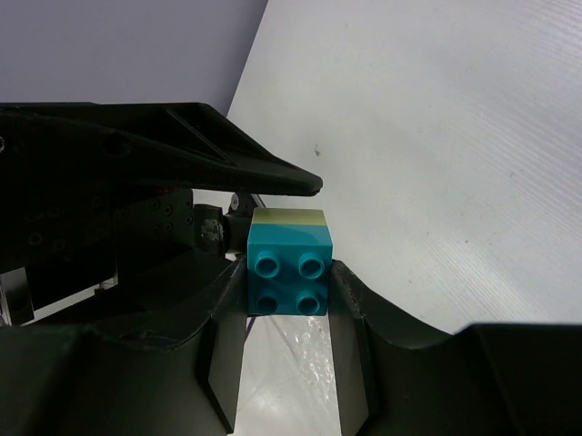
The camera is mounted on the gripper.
The surface at (354, 352) to the surface at (198, 218), how far?
about 44.8 centimeters
The surface at (530, 123) to the surface at (253, 204), how far?
about 42.4 centimeters
The surface at (531, 269) to the surface at (529, 151), how far?
about 9.3 centimeters
Along the viewing direction, how far away is the surface at (529, 151)?
about 28.0 centimeters
In this picture, how far from the camera is the surface at (354, 352)?
about 8.1 centimeters
Please verify whether the lens is less than 20 centimeters from the surface at (530, 123). Write 1 for yes and 0 for no.
0
please estimate depth for the surface at (253, 204)
about 61.7 centimeters
